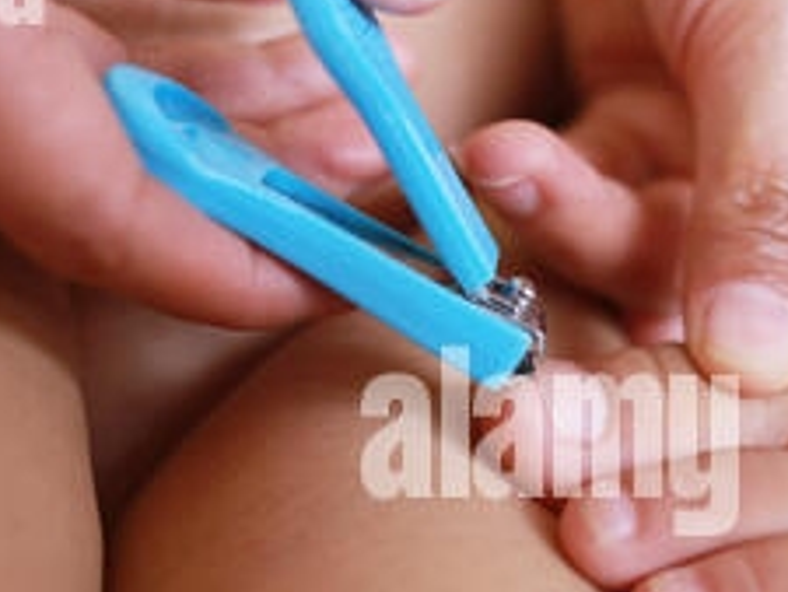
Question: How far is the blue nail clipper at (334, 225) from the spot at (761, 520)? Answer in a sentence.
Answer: Measured point to point, the blue nail clipper at (334, 225) and the spot at (761, 520) are 7.0 cm apart.

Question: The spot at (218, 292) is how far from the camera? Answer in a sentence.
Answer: The depth of the spot at (218, 292) is 30.2 cm.

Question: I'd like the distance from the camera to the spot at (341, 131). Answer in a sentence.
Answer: Relative to the camera, the spot at (341, 131) sits at a depth of 33.4 cm.

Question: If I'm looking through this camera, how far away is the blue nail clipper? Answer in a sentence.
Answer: The depth of the blue nail clipper is 29.4 cm.

